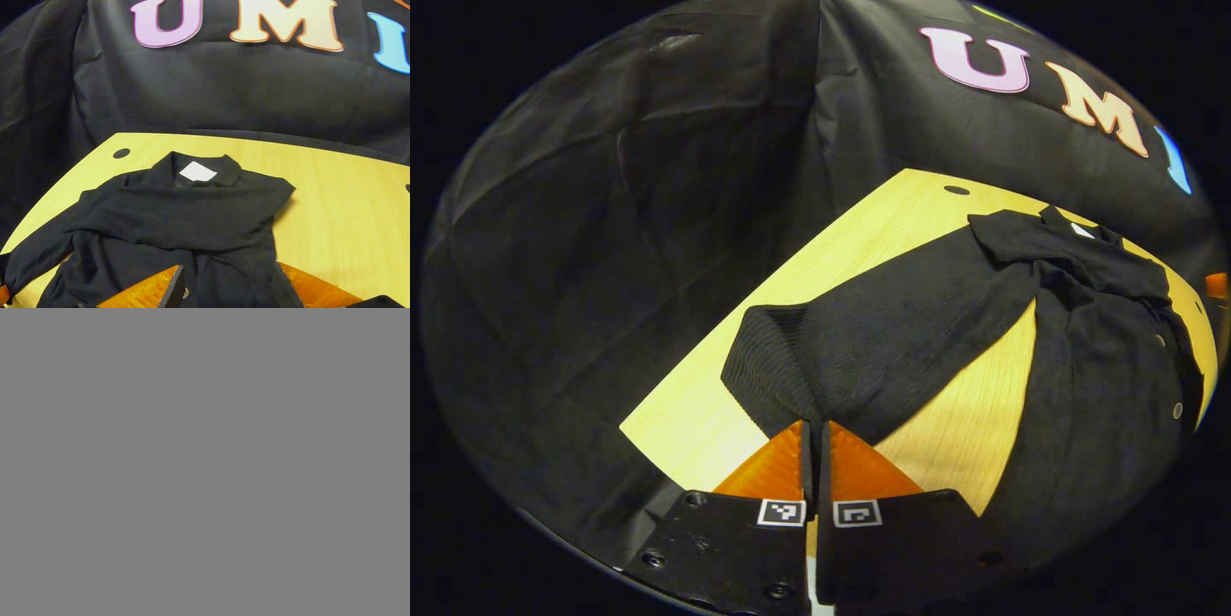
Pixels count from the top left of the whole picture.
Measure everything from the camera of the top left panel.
**Is pixel (298, 178) nearer than 40 inches to the camera or not? Yes or no?**
yes

**Is the black knit cardigan located at (177, 235) nearer than 20 inches to the camera or not? Yes or no?**
yes

**Is pixel (155, 248) nearer than 20 inches to the camera or not? Yes or no?**
yes

**Is the wooden desk located at (362, 217) nearer than 9 inches to the camera or not? Yes or no?**
no

**Is pixel (249, 199) nearer than 9 inches to the camera or not? Yes or no?**
no

**Is pixel (188, 58) nearer than 50 inches to the camera or not? Yes or no?**
yes

